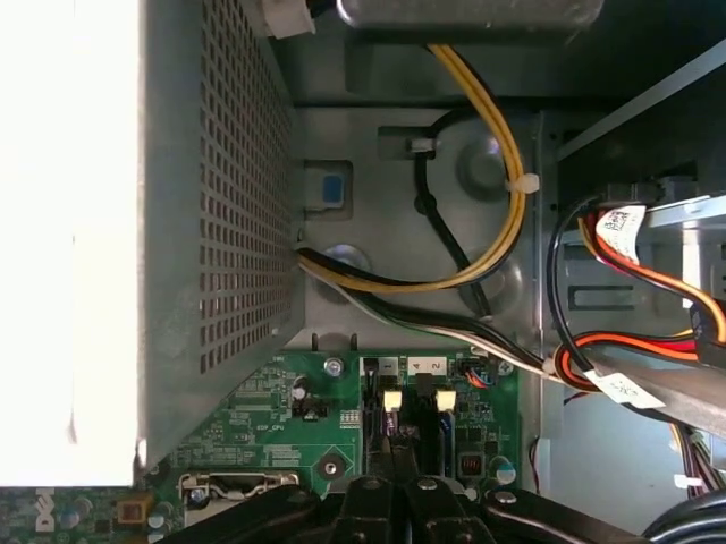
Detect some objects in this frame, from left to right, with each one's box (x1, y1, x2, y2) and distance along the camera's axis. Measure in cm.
- green motherboard: [0, 350, 520, 544], 19.1 cm
- black cable: [297, 232, 520, 288], 17.2 cm
- yellow cable bundle: [298, 44, 526, 294], 11.8 cm
- black cable: [346, 289, 543, 368], 18.6 cm
- white cable connector: [383, 390, 403, 413], 17.5 cm
- black cable: [414, 153, 492, 317], 20.0 cm
- black cable: [424, 105, 479, 138], 20.0 cm
- white cable connector: [436, 390, 456, 413], 17.2 cm
- white cable connector: [507, 173, 540, 194], 12.5 cm
- black cable: [546, 196, 600, 372], 13.3 cm
- black cable: [643, 490, 726, 538], 14.1 cm

